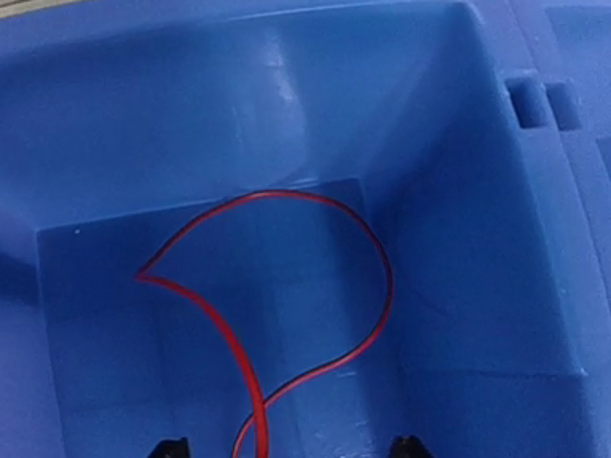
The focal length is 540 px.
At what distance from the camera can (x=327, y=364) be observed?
0.191 meters

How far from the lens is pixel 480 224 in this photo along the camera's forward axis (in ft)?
0.388

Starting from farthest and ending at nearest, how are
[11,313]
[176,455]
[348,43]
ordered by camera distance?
[11,313], [348,43], [176,455]

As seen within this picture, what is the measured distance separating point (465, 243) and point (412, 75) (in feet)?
0.144

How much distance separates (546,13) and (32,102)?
119 mm

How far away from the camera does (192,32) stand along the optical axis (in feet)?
0.320

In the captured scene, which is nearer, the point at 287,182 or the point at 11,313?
the point at 11,313

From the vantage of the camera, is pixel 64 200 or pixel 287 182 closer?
pixel 64 200

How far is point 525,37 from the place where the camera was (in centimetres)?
10.5

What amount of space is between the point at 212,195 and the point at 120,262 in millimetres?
42

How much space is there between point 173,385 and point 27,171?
0.295 feet

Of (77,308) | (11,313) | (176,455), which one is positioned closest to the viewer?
(176,455)

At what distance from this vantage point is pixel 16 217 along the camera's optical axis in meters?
0.167

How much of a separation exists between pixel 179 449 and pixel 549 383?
2.81 inches

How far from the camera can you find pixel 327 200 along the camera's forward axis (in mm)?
204

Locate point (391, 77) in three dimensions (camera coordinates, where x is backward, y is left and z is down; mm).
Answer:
(-131, -22, -38)

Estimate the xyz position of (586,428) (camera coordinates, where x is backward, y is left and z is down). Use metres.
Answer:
(-0.087, -0.051, 0.037)

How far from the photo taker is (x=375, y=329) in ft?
0.636

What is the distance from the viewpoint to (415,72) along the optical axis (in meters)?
0.130

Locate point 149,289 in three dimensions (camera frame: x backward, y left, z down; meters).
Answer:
(-0.190, 0.056, 0.022)

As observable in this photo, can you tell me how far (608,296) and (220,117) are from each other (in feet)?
0.326

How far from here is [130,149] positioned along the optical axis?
0.463 feet
